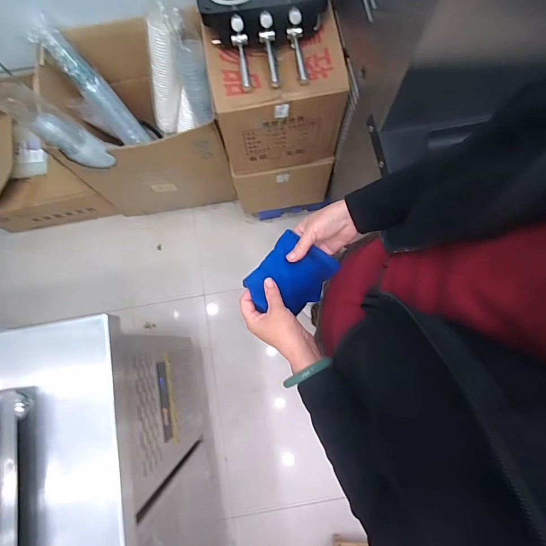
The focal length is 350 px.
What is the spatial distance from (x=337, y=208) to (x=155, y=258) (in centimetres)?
101.9

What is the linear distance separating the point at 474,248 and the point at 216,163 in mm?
974

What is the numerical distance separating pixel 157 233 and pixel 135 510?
963mm

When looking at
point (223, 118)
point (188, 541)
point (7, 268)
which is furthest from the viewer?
point (7, 268)

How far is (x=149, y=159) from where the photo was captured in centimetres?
97.5

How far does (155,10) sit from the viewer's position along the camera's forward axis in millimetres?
901

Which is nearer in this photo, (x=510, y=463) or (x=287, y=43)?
(x=510, y=463)

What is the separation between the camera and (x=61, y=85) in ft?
3.328

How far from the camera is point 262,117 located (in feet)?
2.573

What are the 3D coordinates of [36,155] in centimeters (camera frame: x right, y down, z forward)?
(-84.3, -42.0, 123.9)

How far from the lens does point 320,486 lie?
3.786ft

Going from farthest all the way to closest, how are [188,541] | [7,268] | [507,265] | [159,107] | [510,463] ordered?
[7,268], [159,107], [188,541], [507,265], [510,463]

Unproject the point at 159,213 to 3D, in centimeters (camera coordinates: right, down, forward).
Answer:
(-44.1, -23.0, 135.3)

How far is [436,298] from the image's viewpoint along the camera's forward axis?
24.8cm

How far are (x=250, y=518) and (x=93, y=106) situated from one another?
4.714 feet

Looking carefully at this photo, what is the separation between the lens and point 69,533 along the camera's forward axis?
2.136 feet

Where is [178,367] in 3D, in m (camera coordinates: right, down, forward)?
(-0.281, 0.282, 1.037)

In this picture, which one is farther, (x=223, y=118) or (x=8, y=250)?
(x=8, y=250)

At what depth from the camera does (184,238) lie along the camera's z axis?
1354mm

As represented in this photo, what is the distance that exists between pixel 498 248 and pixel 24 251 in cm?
155.0

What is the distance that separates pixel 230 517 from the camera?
115.2 cm

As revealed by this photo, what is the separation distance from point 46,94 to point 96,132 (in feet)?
0.631

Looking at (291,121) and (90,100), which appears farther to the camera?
(90,100)
